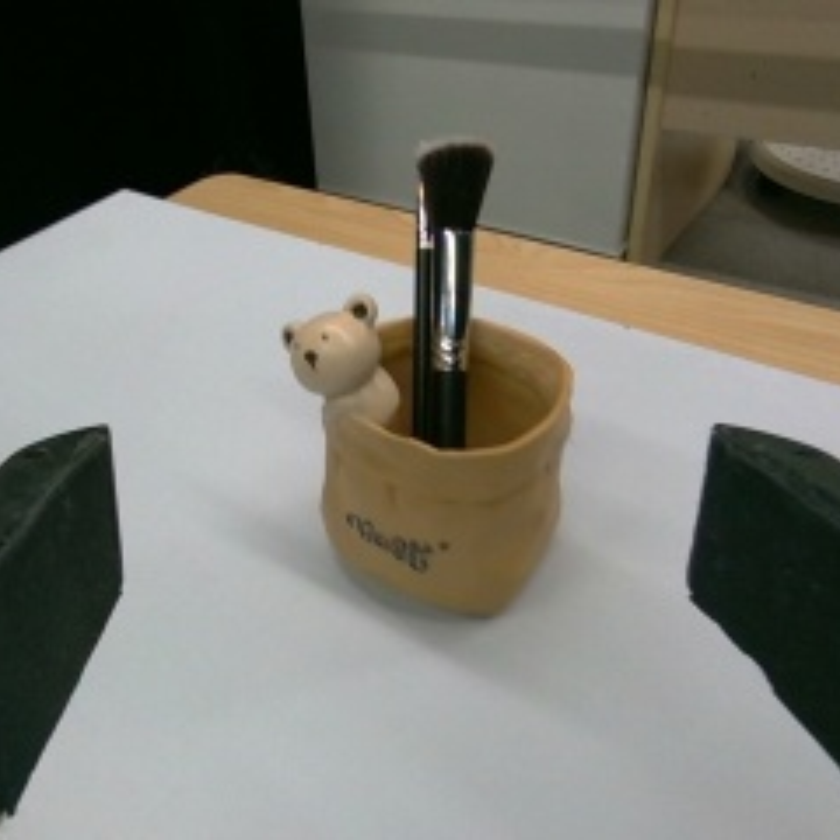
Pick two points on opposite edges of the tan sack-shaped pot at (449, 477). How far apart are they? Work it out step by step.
Real size ≈ 7.2 cm
Opposite edges: (328, 449), (557, 478)
Apparent size = √((557 − 328)² + (478 − 449)²) = 231 px
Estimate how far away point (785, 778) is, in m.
0.207
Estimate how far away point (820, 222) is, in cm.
162.8
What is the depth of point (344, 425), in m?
0.231
